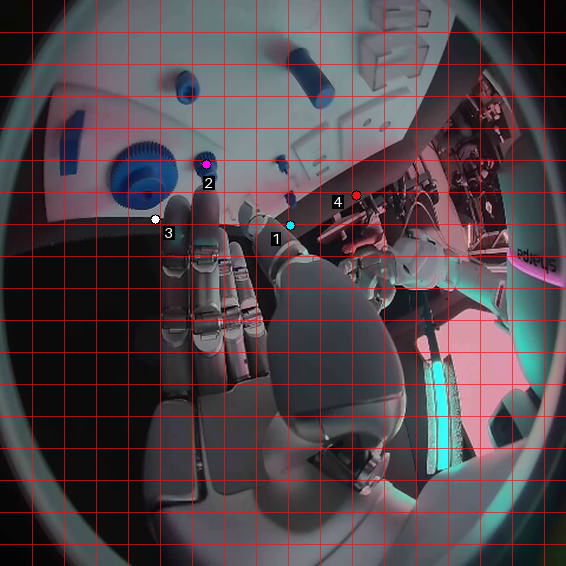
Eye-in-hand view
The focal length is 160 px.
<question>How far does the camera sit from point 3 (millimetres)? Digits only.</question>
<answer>170</answer>
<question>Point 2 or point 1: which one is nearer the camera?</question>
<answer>point 2</answer>
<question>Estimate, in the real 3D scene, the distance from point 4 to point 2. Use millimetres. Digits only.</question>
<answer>559</answer>
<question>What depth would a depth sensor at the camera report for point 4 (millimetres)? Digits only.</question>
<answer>519</answer>
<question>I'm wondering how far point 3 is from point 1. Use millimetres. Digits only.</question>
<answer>403</answer>
